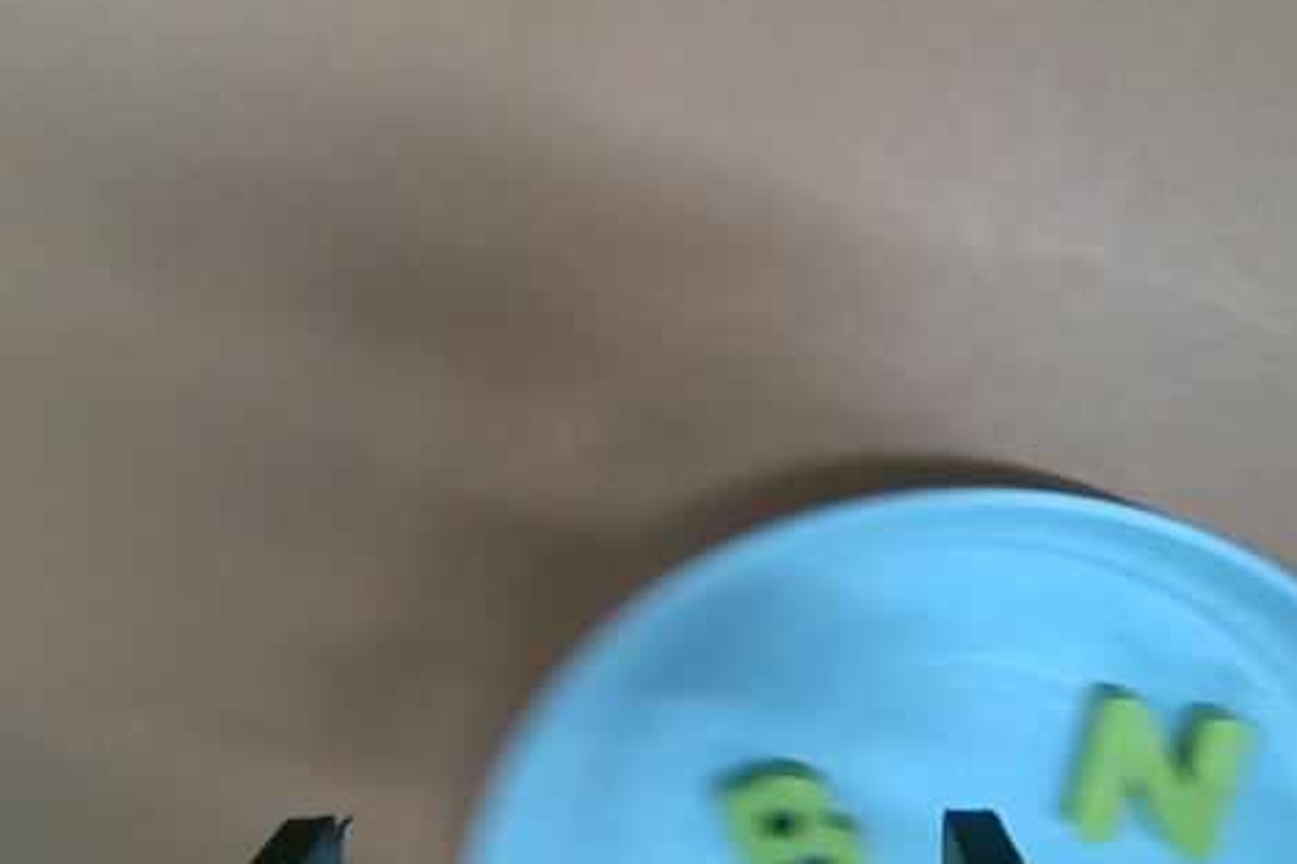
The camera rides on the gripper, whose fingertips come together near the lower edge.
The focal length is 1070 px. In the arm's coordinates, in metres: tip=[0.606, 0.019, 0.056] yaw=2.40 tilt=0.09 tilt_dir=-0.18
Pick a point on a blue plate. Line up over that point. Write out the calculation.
Blue plate: pixel (917, 650)
Going straight down, the gripper lands at: (675, 709)
Offset right in the image ≈ 0.049 m
Offset up in the image ≈ 0.011 m
Image right, in the arm's axes = (cos(yaw), sin(yaw)) = (cos(2.40), sin(2.40)) = (-0.737, 0.675)
Image up, in the arm's axes = (-sin(yaw), cos(yaw)) = (-0.675, -0.737)
Move = offset right × image right + offset up × image up = 0.049 × (-0.737, 0.675) + 0.011 × (-0.675, -0.737) = (-0.044, 0.025) m
Target = tip + move = (0.606, 0.019) + (-0.044, 0.025) = (0.562, 0.044) m
Distance to move = √((-0.044)² + 0.025²) = 0.051 m
Lined up to begin with (within 0.02 m)? 0.051 ≥ 0.02, so no
